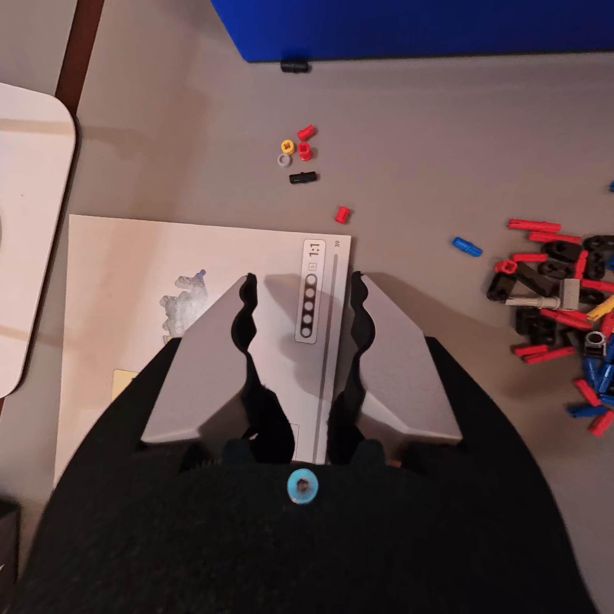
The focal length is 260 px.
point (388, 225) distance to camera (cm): 15.2
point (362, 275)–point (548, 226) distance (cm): 10.2
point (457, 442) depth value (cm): 6.1
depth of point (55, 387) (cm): 19.0
